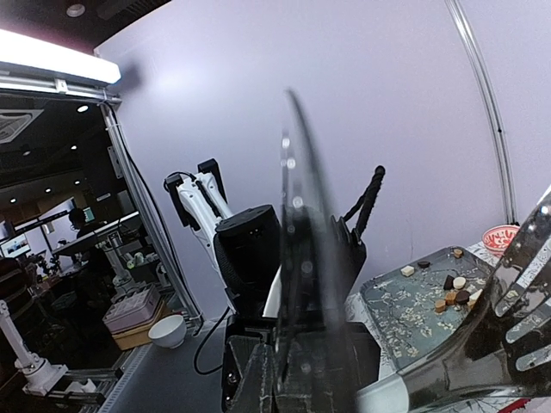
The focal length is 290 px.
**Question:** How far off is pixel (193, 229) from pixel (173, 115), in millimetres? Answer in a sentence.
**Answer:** The direct distance between pixel (173, 115) and pixel (193, 229) works out to 383 millimetres.

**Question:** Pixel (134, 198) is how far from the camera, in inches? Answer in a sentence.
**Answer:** From the viewpoint of this photo, pixel (134, 198) is 30.4 inches away.

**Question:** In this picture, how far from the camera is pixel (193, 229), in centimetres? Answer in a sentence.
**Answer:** From the viewpoint of this photo, pixel (193, 229) is 50.9 centimetres away.

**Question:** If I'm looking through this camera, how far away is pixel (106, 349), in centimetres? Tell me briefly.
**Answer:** The z-distance from the camera to pixel (106, 349) is 222.1 centimetres.

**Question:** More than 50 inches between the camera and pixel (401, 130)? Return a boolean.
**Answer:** False

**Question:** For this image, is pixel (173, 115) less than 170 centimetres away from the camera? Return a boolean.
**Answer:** True

